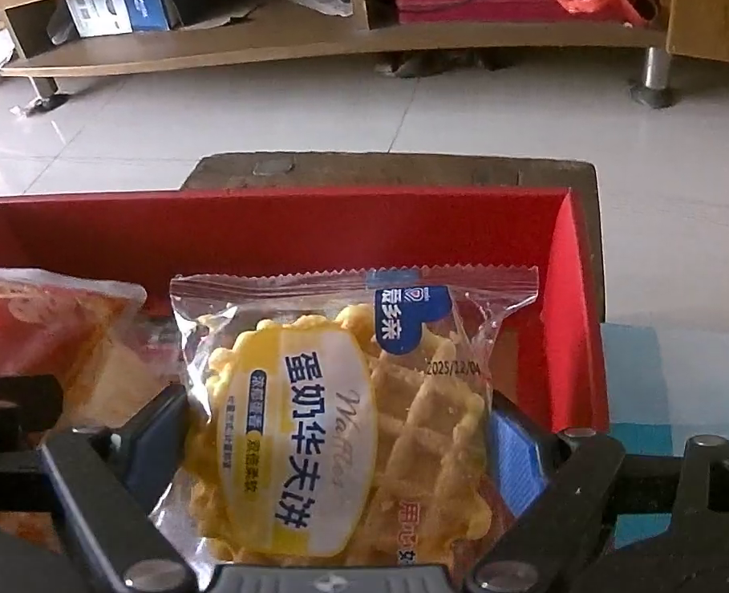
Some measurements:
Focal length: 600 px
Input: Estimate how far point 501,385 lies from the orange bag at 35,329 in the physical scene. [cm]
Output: It's about 18.0 cm.
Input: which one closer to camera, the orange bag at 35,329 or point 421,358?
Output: The nearer one is point 421,358.
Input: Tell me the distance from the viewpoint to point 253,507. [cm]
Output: Maybe 11.7 cm.
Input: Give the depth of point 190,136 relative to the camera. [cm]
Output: Its depth is about 87.3 cm.
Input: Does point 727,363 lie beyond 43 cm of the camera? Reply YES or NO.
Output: NO
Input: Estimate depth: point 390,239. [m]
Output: Approximately 0.237 m.
